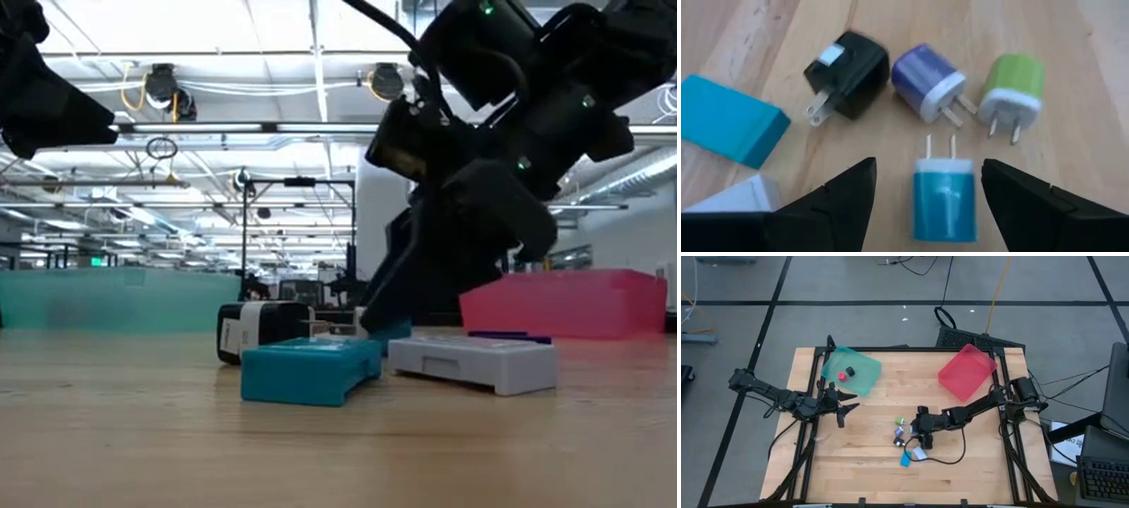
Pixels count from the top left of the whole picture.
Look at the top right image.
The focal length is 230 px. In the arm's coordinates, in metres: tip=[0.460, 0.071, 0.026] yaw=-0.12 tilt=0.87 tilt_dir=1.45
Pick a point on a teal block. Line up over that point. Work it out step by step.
Teal block: pixel (726, 120)
Spot straight below the gripper: (928, 165)
Offset right in the image ≈ -0.106 m
Offset up in the image ≈ 0.025 m
Image right, in the arm's axes = (cos(yaw), sin(yaw)) = (cos(-0.12), sin(-0.12)) = (0.993, -0.120)
Image up, in the arm's axes = (-sin(yaw), cos(yaw)) = (0.120, 0.993)
Move = offset right × image right + offset up × image up = -0.106 × (0.993, -0.120) + 0.025 × (0.120, 0.993) = (-0.102, 0.038) m
Goal = tip + move = (0.460, 0.071) + (-0.102, 0.038) = (0.358, 0.109) m
Length of the move = √((-0.102)² + 0.038²) = 0.109 m
Lined up already (within 0.02 m)? 0.109 ≥ 0.02, so no
